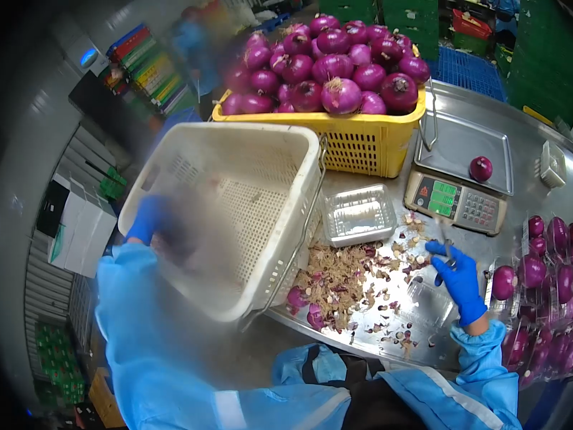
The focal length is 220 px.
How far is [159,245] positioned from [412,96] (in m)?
0.706

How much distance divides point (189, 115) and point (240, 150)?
1.416 m

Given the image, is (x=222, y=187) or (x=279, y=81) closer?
(x=279, y=81)

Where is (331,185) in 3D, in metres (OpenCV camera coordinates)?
(0.148, -0.099, 0.718)

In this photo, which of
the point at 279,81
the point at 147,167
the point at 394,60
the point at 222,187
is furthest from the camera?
the point at 222,187

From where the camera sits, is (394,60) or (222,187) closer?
(394,60)

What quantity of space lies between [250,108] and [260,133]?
0.091 meters

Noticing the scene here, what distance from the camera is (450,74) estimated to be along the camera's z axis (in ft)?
4.506

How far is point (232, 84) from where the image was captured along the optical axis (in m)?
0.574

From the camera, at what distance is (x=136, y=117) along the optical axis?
2289 millimetres

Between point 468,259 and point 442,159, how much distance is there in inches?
14.27

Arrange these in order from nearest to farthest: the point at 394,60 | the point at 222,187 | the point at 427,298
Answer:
the point at 394,60
the point at 427,298
the point at 222,187

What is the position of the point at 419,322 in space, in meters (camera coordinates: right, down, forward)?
(0.343, 0.288, 0.455)

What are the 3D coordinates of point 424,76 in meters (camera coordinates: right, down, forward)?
(0.300, -0.308, 0.344)

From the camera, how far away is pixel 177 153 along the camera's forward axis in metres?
0.732

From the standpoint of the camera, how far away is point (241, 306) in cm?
35.1

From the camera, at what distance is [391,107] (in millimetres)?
400

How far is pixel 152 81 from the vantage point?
80.32 inches

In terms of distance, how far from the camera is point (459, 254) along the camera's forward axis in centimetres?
28.4

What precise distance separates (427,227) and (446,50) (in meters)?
2.584

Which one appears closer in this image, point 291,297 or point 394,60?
point 394,60

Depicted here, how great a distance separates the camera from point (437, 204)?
52.1 cm

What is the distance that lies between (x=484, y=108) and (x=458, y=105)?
19.8 centimetres
